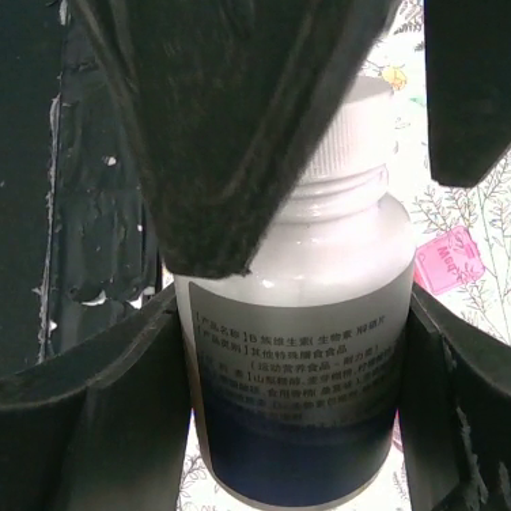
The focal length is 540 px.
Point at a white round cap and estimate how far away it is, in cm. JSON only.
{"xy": [354, 147], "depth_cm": 9.1}
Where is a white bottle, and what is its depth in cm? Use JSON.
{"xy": [294, 341], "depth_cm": 9.5}
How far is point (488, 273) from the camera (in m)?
0.314
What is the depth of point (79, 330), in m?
0.334
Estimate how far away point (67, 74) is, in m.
0.378
